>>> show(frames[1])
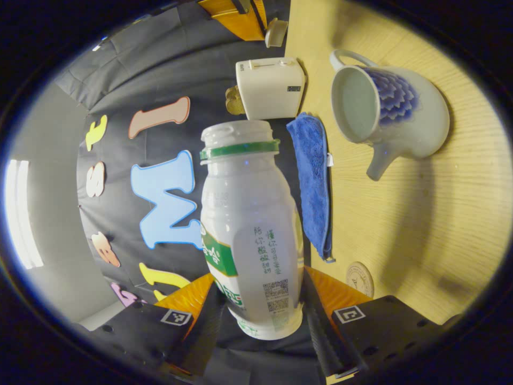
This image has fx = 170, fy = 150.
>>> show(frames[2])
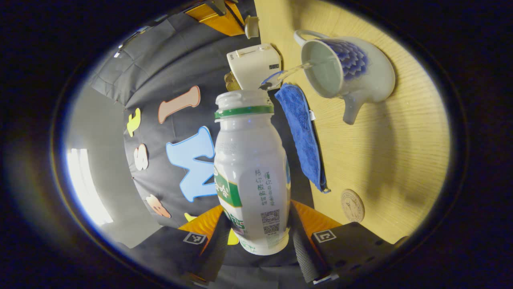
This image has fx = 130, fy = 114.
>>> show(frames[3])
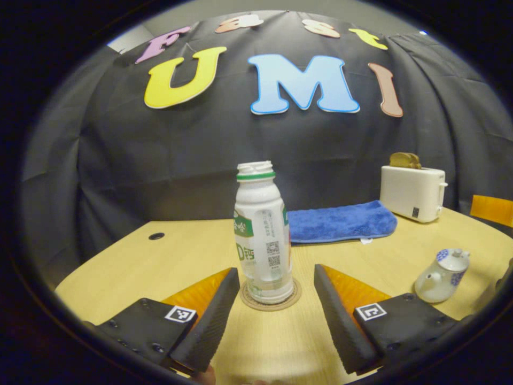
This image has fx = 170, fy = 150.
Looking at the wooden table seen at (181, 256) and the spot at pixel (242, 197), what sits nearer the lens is the spot at pixel (242, 197).
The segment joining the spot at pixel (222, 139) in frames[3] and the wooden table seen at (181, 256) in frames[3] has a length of 15.3 in.
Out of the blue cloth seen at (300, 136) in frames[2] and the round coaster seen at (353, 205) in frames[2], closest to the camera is the round coaster.
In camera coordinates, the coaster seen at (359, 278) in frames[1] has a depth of 9.0 in.
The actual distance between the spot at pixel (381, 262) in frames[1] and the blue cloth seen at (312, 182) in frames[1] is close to 9.6 in.
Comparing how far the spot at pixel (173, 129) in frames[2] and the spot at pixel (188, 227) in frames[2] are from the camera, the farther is the spot at pixel (173, 129) in frames[2].
